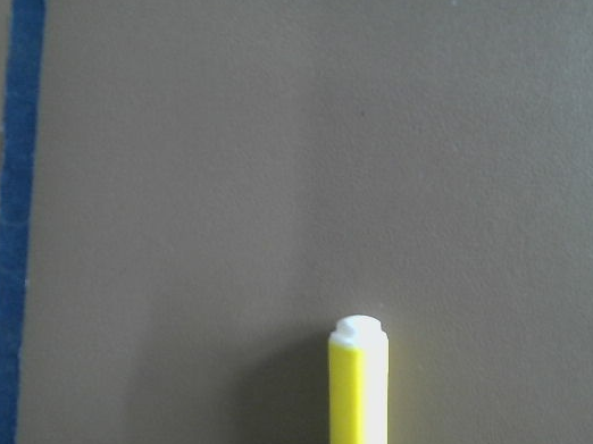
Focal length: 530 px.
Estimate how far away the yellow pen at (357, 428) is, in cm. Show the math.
Actual span ≈ 1.6 cm
Endpoints: (330, 428), (386, 428)
Span in the image = 386 - 330 = 56 px
Distance = focal length × actual span / span in the image = 530 × 1.6 / 56 = 15.1 cm
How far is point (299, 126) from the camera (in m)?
0.147
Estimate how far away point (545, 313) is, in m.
0.149
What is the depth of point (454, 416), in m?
0.153
